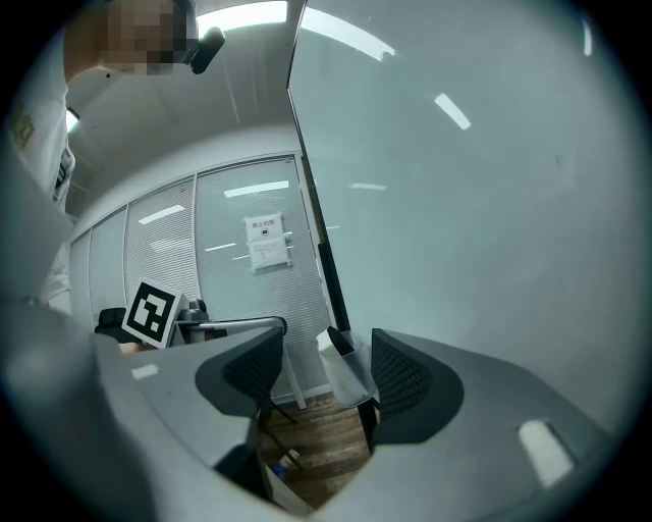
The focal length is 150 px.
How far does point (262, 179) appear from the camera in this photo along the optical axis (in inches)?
51.66

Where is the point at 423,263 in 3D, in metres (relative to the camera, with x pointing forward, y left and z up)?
(0.105, -0.073, -0.004)

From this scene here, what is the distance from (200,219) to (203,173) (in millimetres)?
520

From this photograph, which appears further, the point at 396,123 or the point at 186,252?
the point at 186,252

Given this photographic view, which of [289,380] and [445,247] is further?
[289,380]

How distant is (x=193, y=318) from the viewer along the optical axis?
13.7 centimetres

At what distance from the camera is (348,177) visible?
0.174 metres

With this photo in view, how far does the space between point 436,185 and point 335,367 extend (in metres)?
0.229

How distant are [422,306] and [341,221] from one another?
0.507 ft

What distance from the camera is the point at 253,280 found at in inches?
46.59

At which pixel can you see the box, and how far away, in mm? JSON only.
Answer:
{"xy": [344, 373], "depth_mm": 182}

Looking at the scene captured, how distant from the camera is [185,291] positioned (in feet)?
3.447

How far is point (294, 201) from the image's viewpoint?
1.346 meters

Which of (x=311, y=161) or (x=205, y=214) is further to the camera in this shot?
(x=205, y=214)

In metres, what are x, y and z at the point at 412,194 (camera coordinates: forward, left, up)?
(0.101, -0.063, 0.048)

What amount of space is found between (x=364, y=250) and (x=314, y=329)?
121.9 cm

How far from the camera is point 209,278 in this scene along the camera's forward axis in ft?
3.646

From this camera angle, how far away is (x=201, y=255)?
1.119 m
